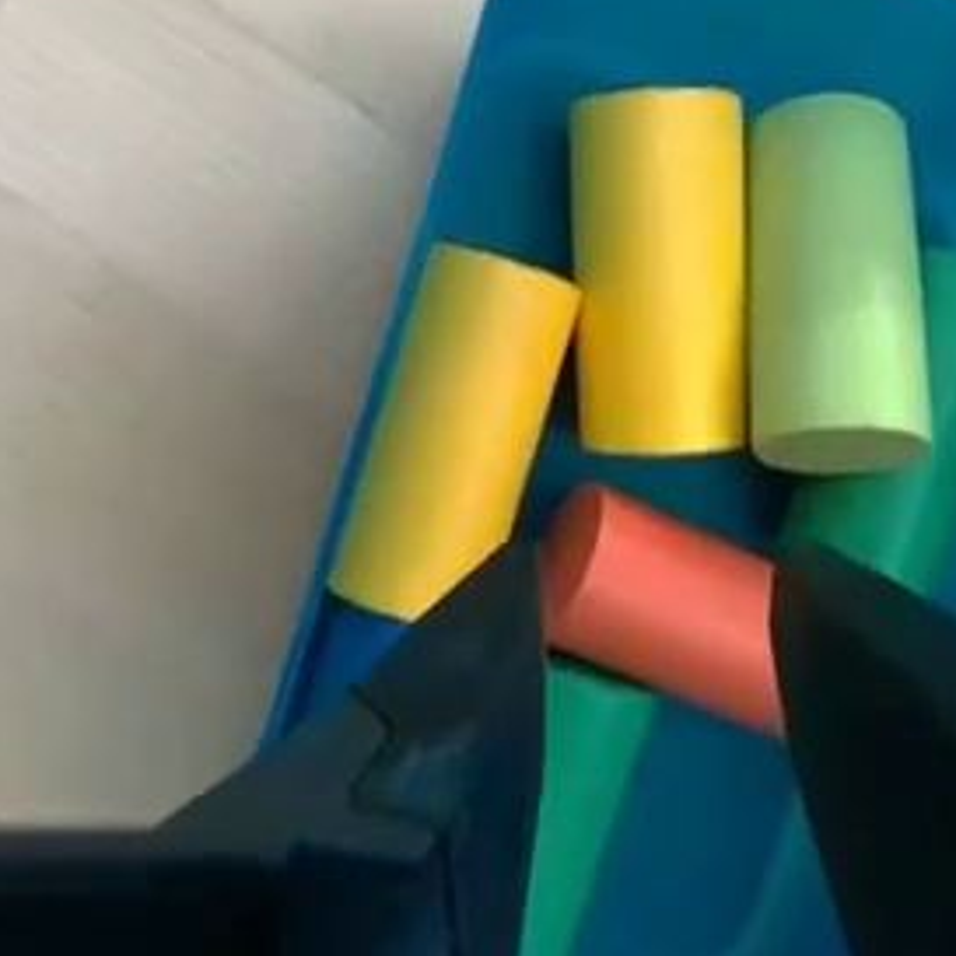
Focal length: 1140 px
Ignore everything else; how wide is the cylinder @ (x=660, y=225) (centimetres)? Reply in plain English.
The cylinder @ (x=660, y=225) is approximately 2.9 centimetres in width.
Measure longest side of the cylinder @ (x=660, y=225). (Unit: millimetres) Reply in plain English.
Based on the photo, the length of the cylinder @ (x=660, y=225) is estimated at 61 millimetres.
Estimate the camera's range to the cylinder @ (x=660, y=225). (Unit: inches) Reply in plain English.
The cylinder @ (x=660, y=225) lies at roughly 7.5 inches from the camera.
